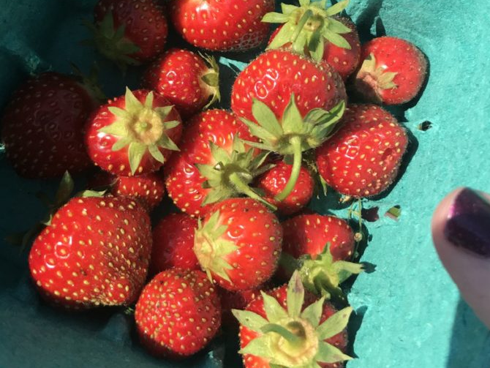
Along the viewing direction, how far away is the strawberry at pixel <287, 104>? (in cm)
Approximately 30.7 centimeters
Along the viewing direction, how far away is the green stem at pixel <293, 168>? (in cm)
Approximately 30.6 centimeters
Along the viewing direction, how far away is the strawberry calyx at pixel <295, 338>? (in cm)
Approximately 29.4 centimeters
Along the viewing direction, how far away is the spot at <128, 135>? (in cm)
Approximately 31.2 centimeters
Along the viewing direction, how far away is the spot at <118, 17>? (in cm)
Approximately 33.3 centimeters
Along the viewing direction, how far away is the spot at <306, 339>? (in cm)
Approximately 29.7 centimeters
